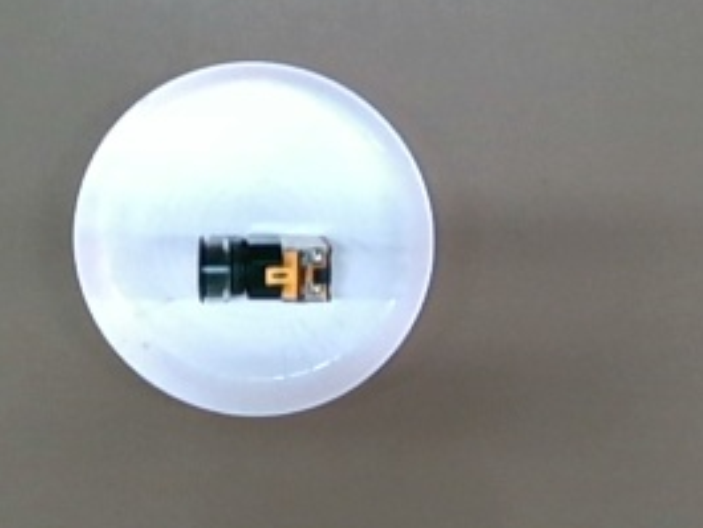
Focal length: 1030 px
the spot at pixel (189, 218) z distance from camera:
54 cm
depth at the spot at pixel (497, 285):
55 cm
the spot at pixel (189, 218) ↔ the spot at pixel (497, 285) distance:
17 cm
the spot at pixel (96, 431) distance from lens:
57 cm
